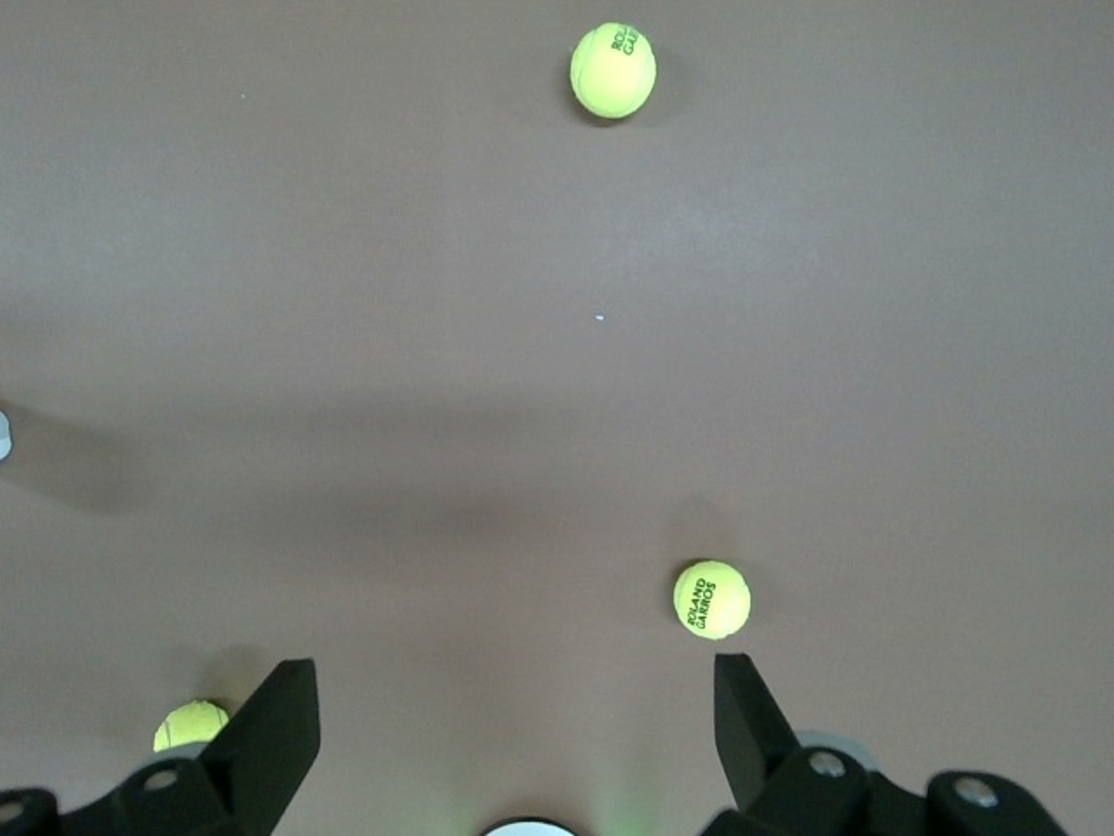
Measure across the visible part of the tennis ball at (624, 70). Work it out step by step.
Physical size ~ 6.5 cm
Endpoints: (571, 70), (655, 70)
Size in pixels = 655 - 571 = 84 px
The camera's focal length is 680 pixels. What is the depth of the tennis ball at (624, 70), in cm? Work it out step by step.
Distance from the camera = focal length * physical size / size in pixels = 680 * 6.5 / 84 = 52.6 cm
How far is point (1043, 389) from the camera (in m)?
0.608
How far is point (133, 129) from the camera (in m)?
0.586
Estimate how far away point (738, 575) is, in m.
0.609
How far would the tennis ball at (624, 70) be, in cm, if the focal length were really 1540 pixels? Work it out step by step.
Distance from the camera = focal length * physical size / size in pixels = 1540 * 6.5 / 84 = 119.2 cm
